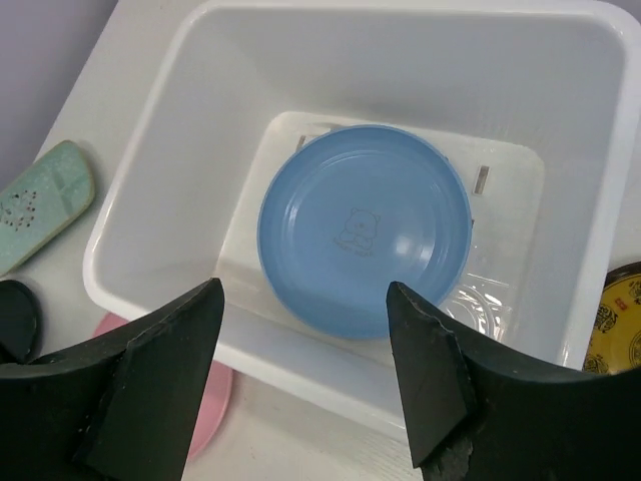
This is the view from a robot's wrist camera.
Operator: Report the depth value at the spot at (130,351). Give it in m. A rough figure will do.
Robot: 0.08
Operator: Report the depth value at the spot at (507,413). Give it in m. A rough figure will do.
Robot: 0.06
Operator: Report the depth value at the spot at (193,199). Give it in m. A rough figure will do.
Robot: 0.40
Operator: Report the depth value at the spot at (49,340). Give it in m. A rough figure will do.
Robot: 0.53
